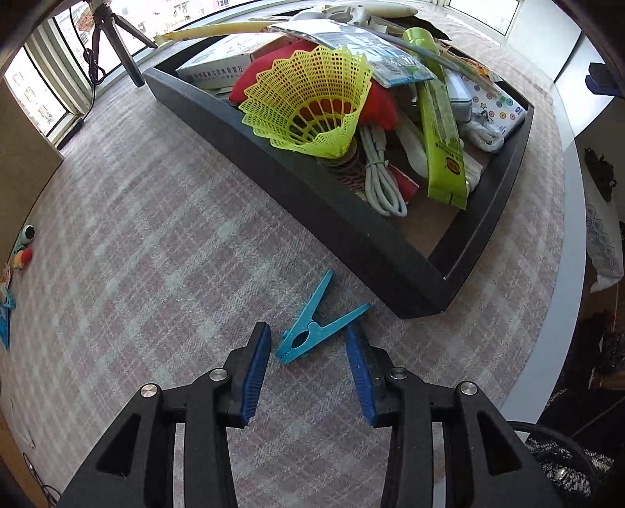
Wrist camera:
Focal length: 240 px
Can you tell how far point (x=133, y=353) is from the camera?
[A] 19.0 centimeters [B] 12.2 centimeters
[B]
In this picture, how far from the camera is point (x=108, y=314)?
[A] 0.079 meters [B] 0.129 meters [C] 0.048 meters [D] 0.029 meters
[B]
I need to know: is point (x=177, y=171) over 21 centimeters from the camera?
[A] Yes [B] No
[B]
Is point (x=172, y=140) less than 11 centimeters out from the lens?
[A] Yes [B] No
[B]
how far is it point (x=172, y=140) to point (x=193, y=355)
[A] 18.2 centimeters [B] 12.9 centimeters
[A]
